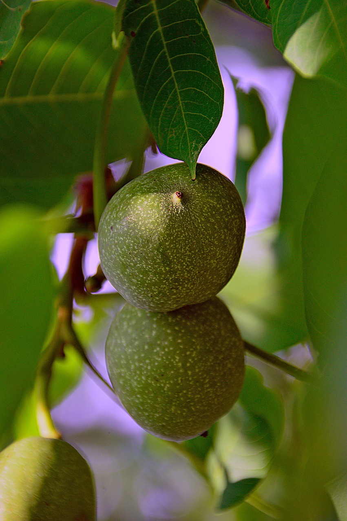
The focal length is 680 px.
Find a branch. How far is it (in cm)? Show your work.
Pixel: (281, 364)
Opposite edges: (244, 343), (316, 382)
Size in pixels = sqrt((316 - 244)**2 + (382 - 343)**2) = 82 px
Real size ~ 2.8 cm
Distance from the camera = focal length * real size / size in pixels = 680 * 2.8 / 82 = 23.2 cm
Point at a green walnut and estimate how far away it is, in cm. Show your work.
Pixel: (171, 237)
Opposite edges: (115, 288), (232, 182)
Size in pixels = sqrt((232 - 115)**2 + (288 - 182)**2) = 158 px
Real size ~ 4.3 cm
Distance from the camera = focal length * real size / size in pixels = 680 * 4.3 / 158 = 18.5 cm
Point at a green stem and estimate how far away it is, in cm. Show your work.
Pixel: (104, 130)
Opposite edges: (96, 229), (121, 32)
Size in pixels = sqrt((121 - 96)**2 + (229 - 32)**2) = 199 px
Real size ~ 6.3 cm
Distance from the camera = focal length * real size / size in pixels = 680 * 6.3 / 199 = 21.5 cm
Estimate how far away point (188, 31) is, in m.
0.186
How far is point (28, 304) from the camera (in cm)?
22.4
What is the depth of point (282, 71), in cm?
33.2
